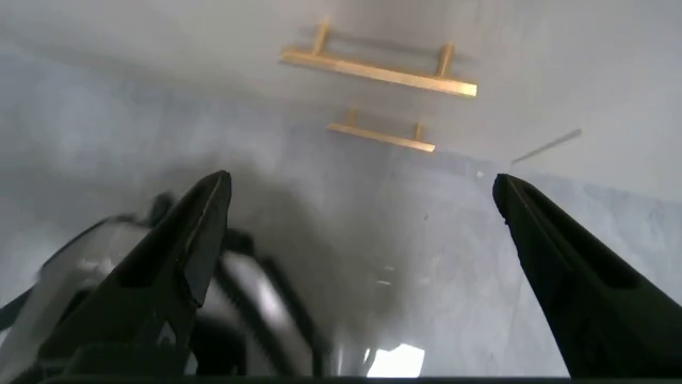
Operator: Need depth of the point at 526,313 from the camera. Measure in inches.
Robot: 23.7 inches
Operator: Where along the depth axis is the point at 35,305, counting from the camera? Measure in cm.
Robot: 52.3 centimeters
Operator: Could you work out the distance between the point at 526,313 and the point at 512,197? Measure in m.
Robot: 0.586 meters
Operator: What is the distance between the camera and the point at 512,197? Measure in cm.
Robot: 12.2 centimeters
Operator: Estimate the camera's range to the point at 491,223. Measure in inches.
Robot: 24.7 inches
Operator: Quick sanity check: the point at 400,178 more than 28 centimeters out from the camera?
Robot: yes
